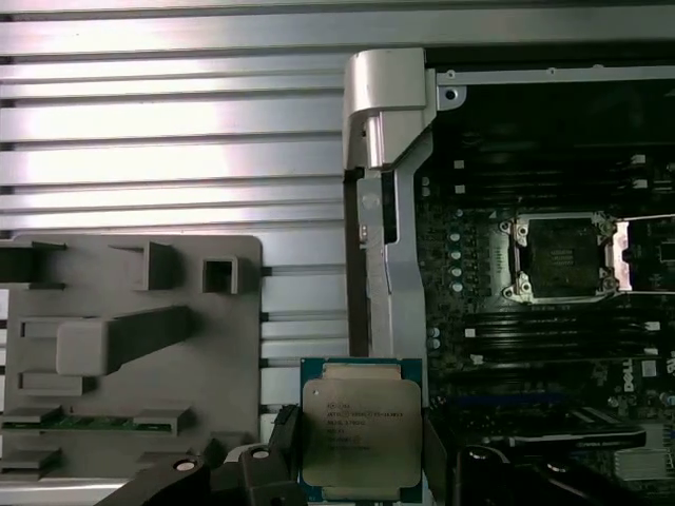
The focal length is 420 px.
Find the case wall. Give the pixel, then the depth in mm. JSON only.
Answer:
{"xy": [385, 211], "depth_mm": 215}

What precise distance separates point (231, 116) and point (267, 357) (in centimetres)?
21.7

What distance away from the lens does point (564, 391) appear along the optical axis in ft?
1.127

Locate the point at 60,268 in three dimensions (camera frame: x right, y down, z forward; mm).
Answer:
(-241, 8, 362)

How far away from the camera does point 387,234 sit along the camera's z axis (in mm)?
214

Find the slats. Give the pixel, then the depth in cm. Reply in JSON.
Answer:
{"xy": [170, 138], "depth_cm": 37.3}

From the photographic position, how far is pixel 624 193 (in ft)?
1.134

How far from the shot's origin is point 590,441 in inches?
10.67

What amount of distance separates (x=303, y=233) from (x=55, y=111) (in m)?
0.252

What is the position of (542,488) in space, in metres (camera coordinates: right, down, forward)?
(0.050, 0.056, 0.101)

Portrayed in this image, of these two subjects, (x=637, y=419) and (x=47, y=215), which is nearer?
(x=637, y=419)

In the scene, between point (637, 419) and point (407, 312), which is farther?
point (637, 419)

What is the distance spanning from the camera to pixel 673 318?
34.6 centimetres

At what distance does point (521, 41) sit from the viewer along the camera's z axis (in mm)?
371

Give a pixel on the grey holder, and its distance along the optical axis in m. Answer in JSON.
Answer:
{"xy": [128, 317], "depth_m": 0.258}

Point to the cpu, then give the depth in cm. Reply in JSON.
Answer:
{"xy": [361, 416], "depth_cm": 14.8}

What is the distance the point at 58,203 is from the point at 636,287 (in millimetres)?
508

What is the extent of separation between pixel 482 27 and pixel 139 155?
328 mm

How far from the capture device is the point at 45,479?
357mm

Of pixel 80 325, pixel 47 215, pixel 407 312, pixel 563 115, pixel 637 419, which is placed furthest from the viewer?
pixel 47 215

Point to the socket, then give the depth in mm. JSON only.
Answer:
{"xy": [558, 258], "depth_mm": 346}

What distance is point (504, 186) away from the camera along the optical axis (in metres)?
0.349
